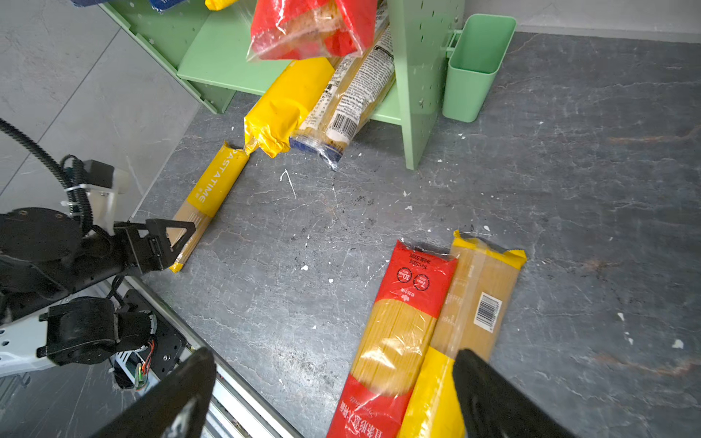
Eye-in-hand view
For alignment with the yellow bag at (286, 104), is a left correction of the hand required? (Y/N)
Y.
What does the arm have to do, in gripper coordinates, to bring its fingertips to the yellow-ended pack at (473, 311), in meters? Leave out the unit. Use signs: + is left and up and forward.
-0.165, -0.141, 0.161
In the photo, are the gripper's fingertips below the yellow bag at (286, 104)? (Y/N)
Y.
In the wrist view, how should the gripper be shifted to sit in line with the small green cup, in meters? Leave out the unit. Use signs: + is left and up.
-0.210, 0.156
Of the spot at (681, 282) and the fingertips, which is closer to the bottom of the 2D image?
The fingertips.
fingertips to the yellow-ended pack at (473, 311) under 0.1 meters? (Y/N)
N.
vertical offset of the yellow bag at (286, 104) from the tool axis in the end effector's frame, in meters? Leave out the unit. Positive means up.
0.070
